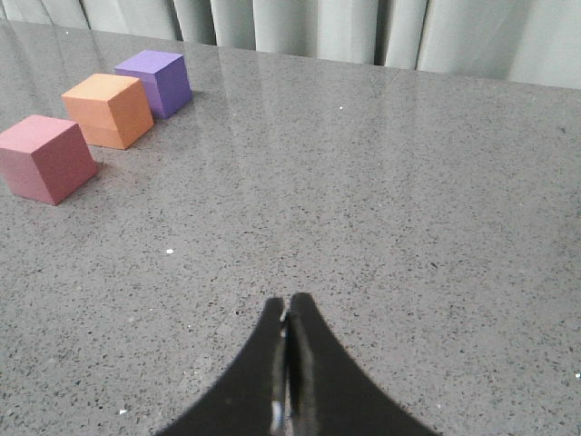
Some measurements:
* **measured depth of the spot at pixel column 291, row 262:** 355 millimeters
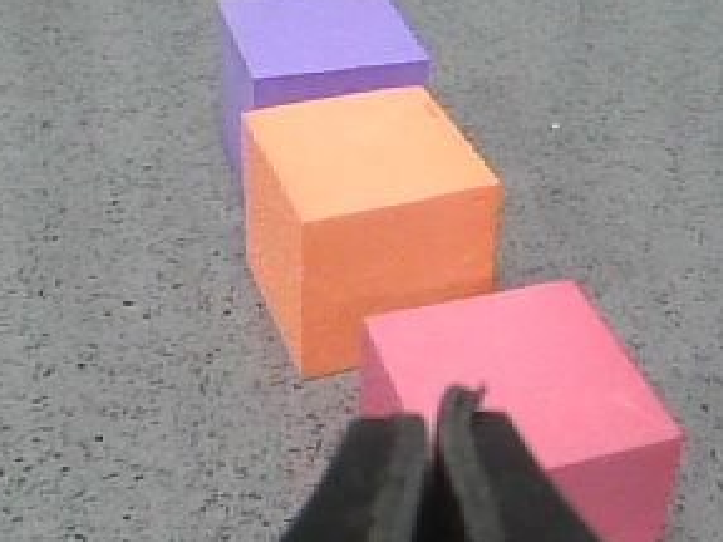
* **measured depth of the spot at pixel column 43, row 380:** 369 millimeters
